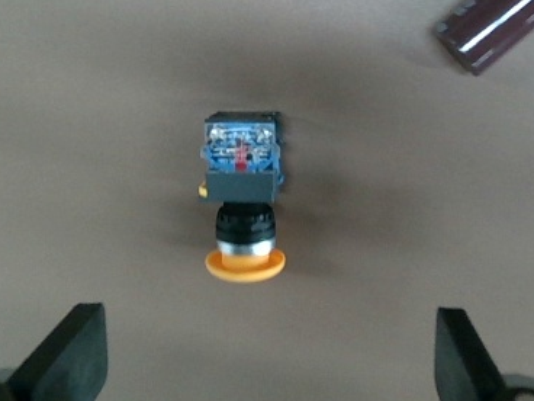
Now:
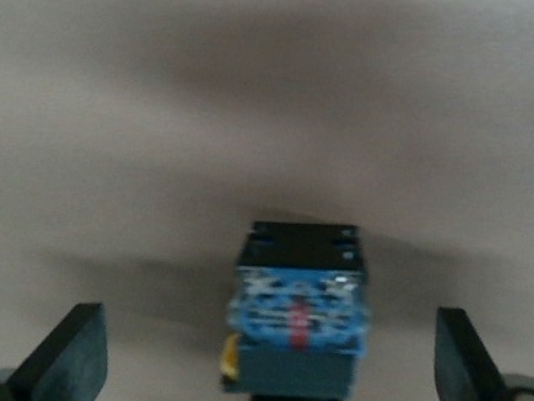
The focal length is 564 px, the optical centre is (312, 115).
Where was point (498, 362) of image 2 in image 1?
[372, 197]
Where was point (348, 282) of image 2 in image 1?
[268, 130]
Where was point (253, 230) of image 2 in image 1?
[215, 113]
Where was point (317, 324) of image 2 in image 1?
[250, 156]
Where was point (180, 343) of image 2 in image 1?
[176, 192]
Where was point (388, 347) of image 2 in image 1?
[303, 190]
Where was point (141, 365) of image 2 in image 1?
[152, 207]
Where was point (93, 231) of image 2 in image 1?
[122, 120]
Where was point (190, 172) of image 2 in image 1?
[180, 80]
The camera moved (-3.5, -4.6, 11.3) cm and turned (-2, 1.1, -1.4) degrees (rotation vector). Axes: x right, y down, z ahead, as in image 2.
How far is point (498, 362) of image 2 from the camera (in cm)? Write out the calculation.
In image 1: (372, 197)
Lens distortion: small
With the camera's turn undone = (372, 197) rotated by (2, -1.1, 1.4) degrees = (359, 178)
Parallax in y = 178 - 362 = -184 px
Pixels from centre = 178 - 115 = 63 px
Depth = (focal length · move down - pixels from centre · move ahead) / parallax = (564 · (-4.6) - 63 · 11.3) / (-184) = (-2594.4 - 711.9) / (-184) = -3306.3 / (-184) = 18.0 cm
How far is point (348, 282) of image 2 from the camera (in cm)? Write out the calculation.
In image 1: (268, 130)
Lens distortion: small
With the camera's turn undone = (268, 130) rotated by (2, -1.1, 1.4) degrees = (257, 109)
Parallax in y = 109 - 282 = -173 px
Pixels from centre = 109 - 115 = -6 px
Depth = (focal length · move down - pixels from centre · move ahead) / parallax = (564 · (-4.6) - (-6) · 11.3) / (-173) = (-2594.4 - (-67.8)) / (-173) = -2526.6 / (-173) = 14.6 cm
